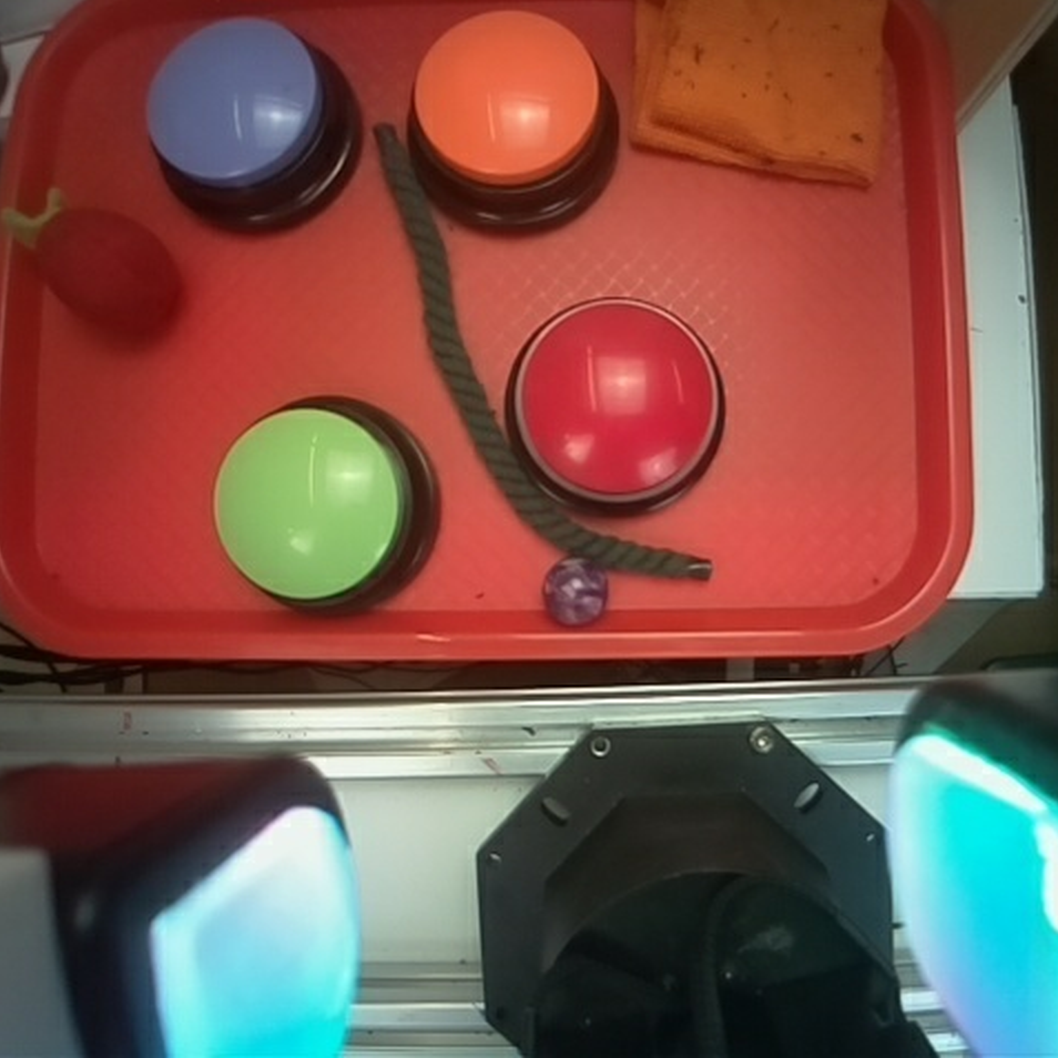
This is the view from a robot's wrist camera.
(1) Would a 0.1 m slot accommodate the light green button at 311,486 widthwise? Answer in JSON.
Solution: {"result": true}
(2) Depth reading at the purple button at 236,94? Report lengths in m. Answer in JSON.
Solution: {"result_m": 0.266}
